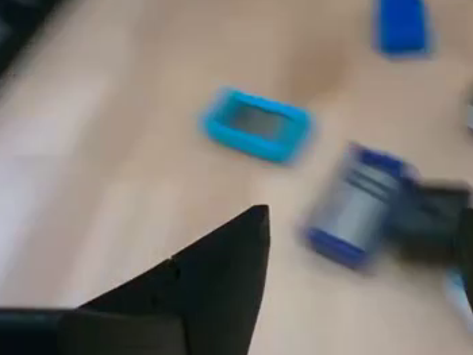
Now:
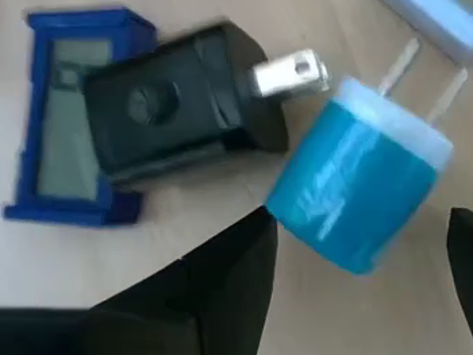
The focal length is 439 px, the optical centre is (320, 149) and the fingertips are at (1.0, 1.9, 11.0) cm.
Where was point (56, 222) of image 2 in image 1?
[322, 246]
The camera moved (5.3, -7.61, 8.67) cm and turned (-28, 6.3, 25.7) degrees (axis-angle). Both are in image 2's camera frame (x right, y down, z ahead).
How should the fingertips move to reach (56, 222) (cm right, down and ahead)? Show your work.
In image 1: (322, 246)
Lens distortion: small
Without the rotation = (322, 246) rotated by (28, -6.3, -25.7) degrees = (268, 34)
Parallax in x = 268 - 56 = 212 px
Pixels from centre = 268 - 320 = -52 px
Depth = (focal length * move right - pixels from centre * move ahead) / parallax = (439 * 5.3 - (-52) * 8.67) / 212 = (2326.7 - (-450.84)) / 212 = 2777.54 / 212 = 13.1 cm
Right of the camera = (x - centre x) * depth / focal length = (56 - 320) * 13.1 / 439 = -7.9 cm
Down from the camera = (y - centre y) * depth / focal length = (222 - 149) * 13.1 / 439 = 2.2 cm
From the fingertips = (right, down, depth) - fingertips = (-7.9, 2.2, 13.1) - (1.0, 1.9, 11.0) = (-8.9, 0.3, 2.1) cm
Would closing now pinch that exact spot? no
